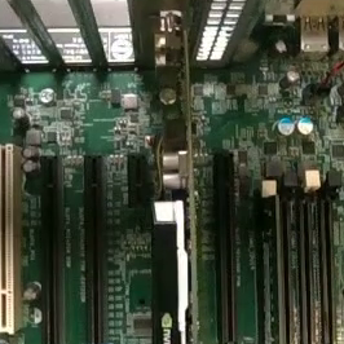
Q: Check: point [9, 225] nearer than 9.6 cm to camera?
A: no
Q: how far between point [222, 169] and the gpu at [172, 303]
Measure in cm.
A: Roughly 8.2 cm in a straight line.
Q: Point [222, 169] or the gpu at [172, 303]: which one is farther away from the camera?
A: Point [222, 169], by depth.
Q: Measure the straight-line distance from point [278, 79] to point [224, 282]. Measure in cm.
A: approx 10.3 cm
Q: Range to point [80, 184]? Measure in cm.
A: 24.5 cm from the camera.
